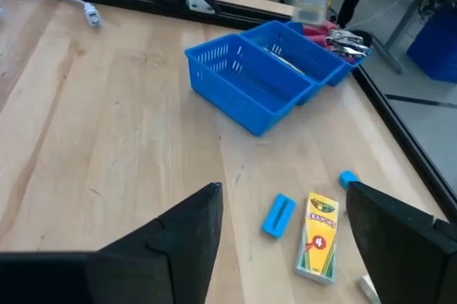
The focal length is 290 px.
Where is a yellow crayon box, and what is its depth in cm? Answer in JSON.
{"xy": [315, 259], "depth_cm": 28.2}
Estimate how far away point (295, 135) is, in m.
0.42
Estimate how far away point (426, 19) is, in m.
3.09
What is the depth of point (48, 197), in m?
0.26
